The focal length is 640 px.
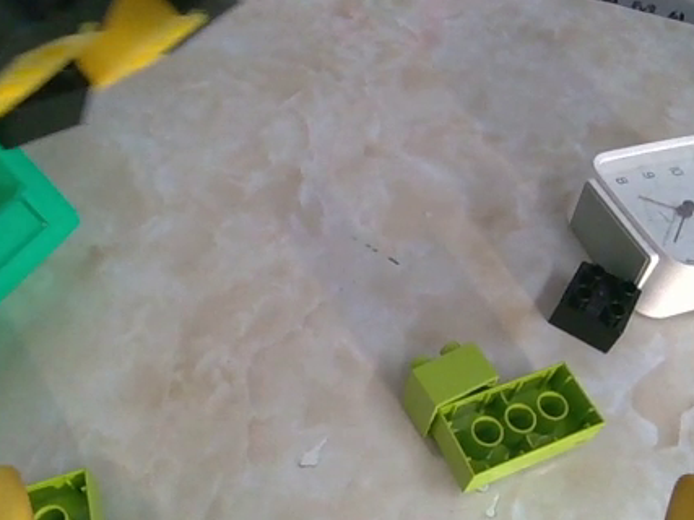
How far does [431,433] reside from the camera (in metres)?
0.28

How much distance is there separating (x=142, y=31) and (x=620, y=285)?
0.792ft

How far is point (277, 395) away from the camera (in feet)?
0.94

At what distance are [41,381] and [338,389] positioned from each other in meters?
0.13

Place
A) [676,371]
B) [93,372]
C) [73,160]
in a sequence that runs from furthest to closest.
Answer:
1. [73,160]
2. [676,371]
3. [93,372]

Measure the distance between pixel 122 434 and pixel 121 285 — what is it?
80mm

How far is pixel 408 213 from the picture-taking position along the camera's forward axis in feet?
1.18

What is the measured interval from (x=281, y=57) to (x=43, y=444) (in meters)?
0.29

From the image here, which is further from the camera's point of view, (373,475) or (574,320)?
(574,320)

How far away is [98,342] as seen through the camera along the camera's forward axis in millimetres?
295

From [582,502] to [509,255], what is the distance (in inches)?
5.19

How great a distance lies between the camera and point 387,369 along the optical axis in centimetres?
29.8

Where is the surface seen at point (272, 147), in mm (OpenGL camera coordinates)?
(-45, 68, -385)

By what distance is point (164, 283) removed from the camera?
31.8 cm

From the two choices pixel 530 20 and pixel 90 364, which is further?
pixel 530 20

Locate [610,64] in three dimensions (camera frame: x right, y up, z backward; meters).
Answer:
(0.191, 0.142, -0.464)

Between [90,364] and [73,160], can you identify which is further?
[73,160]

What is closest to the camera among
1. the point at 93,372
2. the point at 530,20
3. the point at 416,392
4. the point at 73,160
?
the point at 416,392

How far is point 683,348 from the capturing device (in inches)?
12.42

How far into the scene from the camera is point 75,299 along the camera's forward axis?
0.31 meters

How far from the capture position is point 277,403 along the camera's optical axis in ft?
0.93

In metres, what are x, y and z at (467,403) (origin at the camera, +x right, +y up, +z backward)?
(0.051, -0.061, -0.269)

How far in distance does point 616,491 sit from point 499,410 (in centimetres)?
5.9
